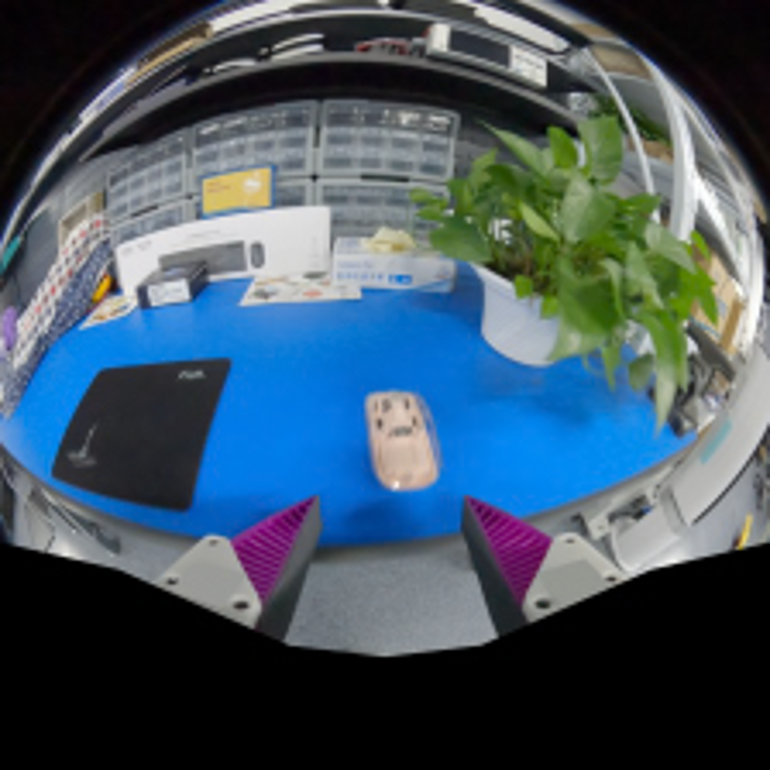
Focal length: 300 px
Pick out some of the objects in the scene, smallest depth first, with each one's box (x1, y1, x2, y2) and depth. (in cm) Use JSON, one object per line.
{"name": "beige computer mouse", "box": [364, 392, 440, 492], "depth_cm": 25.6}
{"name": "yellow box", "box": [203, 165, 275, 220], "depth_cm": 43.3}
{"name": "small black box", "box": [138, 261, 206, 309], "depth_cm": 43.7}
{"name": "white tissue box", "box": [333, 237, 457, 292], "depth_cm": 49.3}
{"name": "paper card", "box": [241, 272, 361, 306], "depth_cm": 50.4}
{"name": "white keyboard box", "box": [117, 206, 330, 296], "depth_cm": 51.3}

